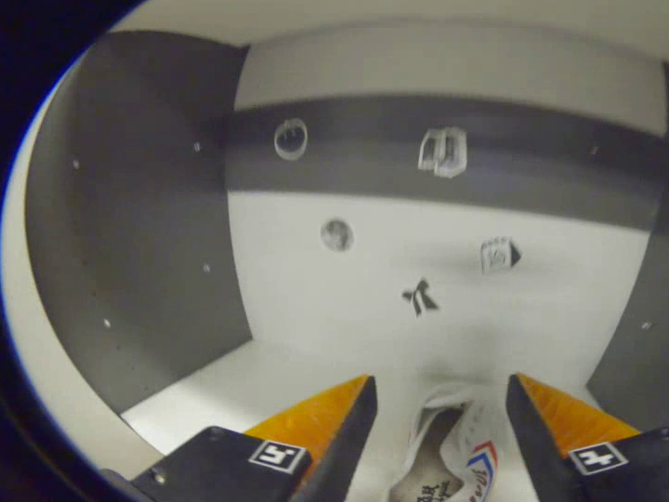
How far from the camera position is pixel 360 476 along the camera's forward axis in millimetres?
181

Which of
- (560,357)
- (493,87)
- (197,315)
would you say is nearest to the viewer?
(493,87)

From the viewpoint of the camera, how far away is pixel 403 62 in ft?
0.785

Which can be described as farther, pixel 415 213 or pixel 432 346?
pixel 432 346

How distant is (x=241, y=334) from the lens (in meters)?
0.427

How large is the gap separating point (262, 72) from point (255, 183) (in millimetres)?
164

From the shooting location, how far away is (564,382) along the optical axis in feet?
0.852

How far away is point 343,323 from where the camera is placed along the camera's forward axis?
0.366m

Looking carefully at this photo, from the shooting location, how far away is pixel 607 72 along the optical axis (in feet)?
0.472

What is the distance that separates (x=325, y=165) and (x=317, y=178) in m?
0.019

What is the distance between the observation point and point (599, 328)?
222 millimetres

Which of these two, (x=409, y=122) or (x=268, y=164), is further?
(x=268, y=164)

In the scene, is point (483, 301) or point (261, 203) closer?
point (483, 301)

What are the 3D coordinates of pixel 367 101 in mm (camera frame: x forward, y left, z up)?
(267, -20, 170)

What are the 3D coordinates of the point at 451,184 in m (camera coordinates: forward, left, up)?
(0.257, -0.105, 0.072)

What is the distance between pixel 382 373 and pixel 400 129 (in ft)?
1.064

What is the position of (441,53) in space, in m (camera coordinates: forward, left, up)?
(0.220, -0.080, 0.224)

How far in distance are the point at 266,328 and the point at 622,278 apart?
0.472 meters

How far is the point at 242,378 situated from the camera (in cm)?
34.2

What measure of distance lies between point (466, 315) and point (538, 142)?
0.218 metres

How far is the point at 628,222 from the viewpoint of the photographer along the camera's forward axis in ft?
0.593

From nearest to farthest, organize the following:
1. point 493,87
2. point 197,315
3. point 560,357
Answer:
point 493,87, point 560,357, point 197,315

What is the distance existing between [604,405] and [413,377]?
0.248 meters
